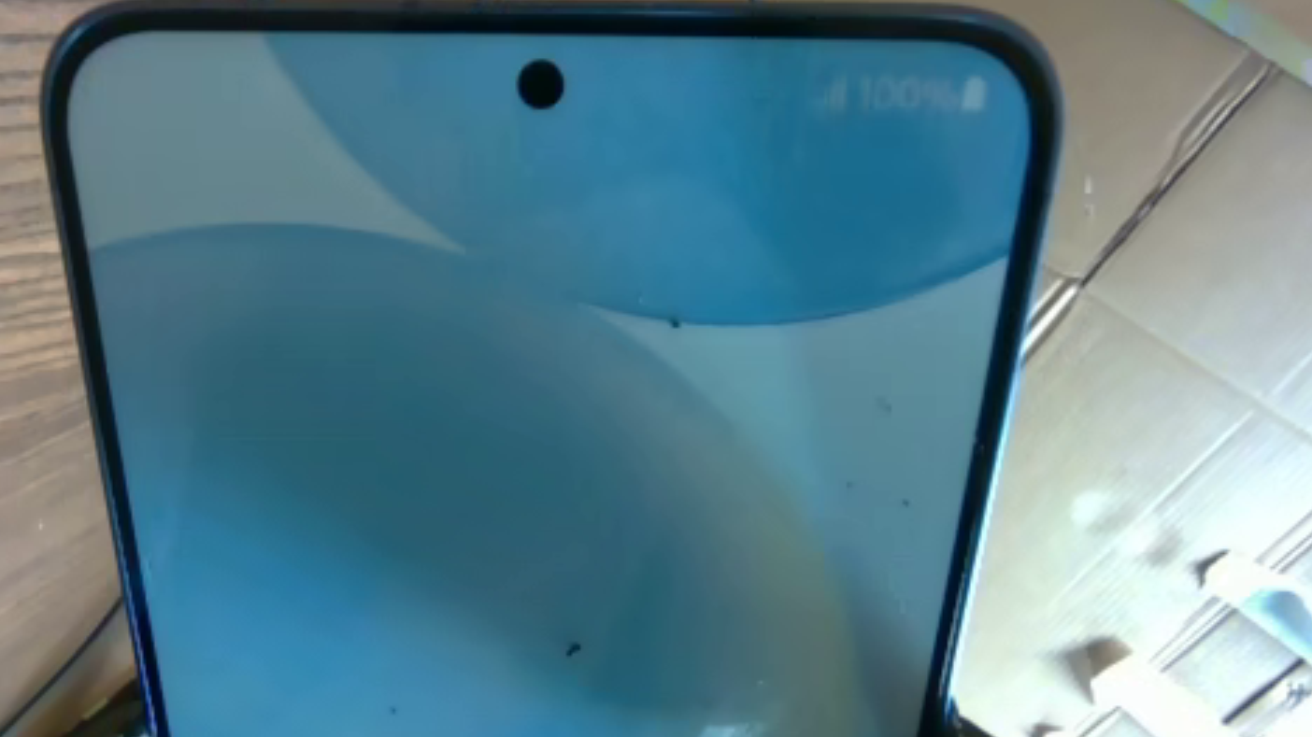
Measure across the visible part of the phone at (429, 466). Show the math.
Actual size ≈ 7.2 cm
Opposite edges: (102, 466), (993, 466)
Apparent size = 993 − 102 = 891 px
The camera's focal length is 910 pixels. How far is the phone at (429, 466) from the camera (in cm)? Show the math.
Distance = focal length × actual size / apparent size = 910 × 7.2 / 891 = 7.4 cm
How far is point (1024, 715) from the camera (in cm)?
93.2
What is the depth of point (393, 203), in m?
0.067
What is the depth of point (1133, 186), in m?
0.763
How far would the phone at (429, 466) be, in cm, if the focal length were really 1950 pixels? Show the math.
Distance = focal length × actual size / apparent size = 1950 × 7.2 / 891 = 15.8 cm
